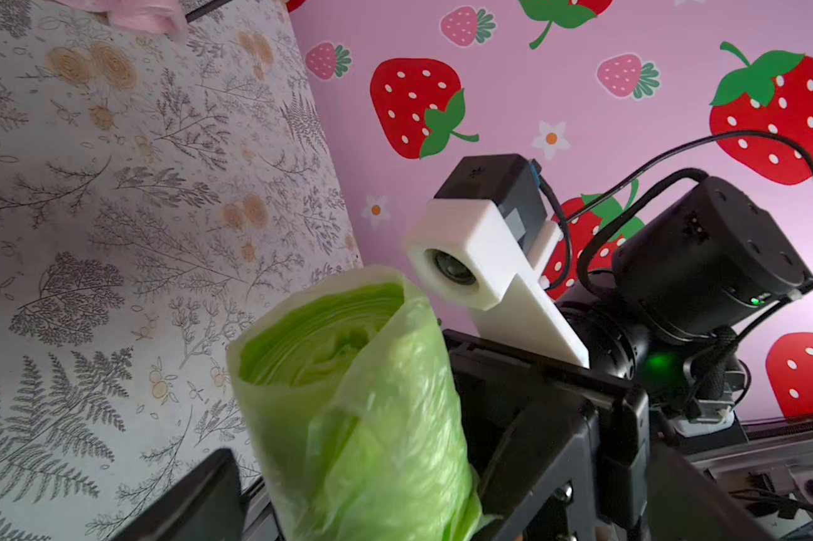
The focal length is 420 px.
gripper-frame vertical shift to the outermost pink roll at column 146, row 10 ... 7.9 centimeters up
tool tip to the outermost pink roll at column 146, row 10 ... 42.3 centimeters
